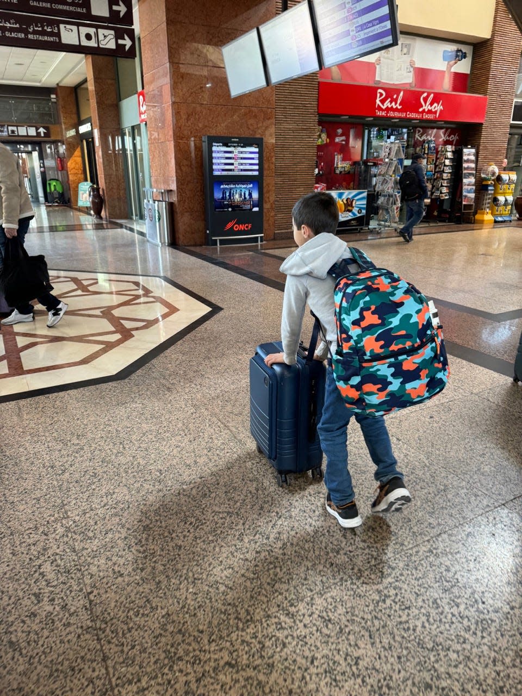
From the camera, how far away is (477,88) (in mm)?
12625

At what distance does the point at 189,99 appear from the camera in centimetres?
838

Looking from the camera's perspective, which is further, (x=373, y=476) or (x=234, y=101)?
(x=234, y=101)

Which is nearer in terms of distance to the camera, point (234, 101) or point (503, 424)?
point (503, 424)

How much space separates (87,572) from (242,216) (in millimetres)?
8167

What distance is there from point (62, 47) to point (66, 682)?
7.04 meters

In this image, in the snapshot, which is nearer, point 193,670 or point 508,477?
point 193,670

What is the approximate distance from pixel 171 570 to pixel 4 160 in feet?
12.1

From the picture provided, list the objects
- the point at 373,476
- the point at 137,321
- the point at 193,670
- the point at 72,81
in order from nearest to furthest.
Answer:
the point at 193,670 < the point at 373,476 < the point at 137,321 < the point at 72,81

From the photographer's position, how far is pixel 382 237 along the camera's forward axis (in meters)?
10.2

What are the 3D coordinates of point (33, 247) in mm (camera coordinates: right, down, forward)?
(-4262, -1889, 8727)

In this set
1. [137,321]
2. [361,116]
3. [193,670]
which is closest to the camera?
[193,670]

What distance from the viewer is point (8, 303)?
411 cm

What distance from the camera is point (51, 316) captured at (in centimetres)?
439

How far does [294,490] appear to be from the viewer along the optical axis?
2119 millimetres

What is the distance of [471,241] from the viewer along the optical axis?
31.7 ft

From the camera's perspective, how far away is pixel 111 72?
1284cm

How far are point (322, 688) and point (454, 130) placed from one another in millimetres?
14541

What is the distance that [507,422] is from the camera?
2701 mm

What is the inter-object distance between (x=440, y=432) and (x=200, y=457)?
52.7 inches

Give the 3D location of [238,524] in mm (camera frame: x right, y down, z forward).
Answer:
(-92, 722, 1906)

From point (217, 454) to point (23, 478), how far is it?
925mm

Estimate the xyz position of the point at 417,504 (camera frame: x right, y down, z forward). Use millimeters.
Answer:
(679, 679, 2023)
